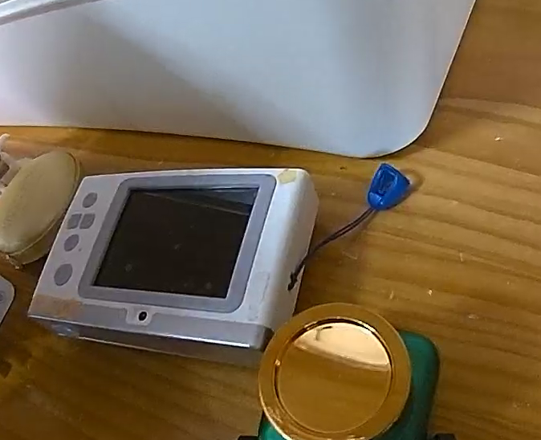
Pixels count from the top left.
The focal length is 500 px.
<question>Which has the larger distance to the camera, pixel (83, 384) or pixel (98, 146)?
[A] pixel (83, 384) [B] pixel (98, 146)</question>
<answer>[B] pixel (98, 146)</answer>
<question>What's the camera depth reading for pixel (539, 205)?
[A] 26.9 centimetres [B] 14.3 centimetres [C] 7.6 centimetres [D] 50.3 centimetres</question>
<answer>[B] 14.3 centimetres</answer>
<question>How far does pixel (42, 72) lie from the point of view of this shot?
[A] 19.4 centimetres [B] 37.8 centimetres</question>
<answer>[A] 19.4 centimetres</answer>
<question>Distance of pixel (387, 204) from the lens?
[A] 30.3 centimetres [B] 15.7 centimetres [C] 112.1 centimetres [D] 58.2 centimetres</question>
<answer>[B] 15.7 centimetres</answer>
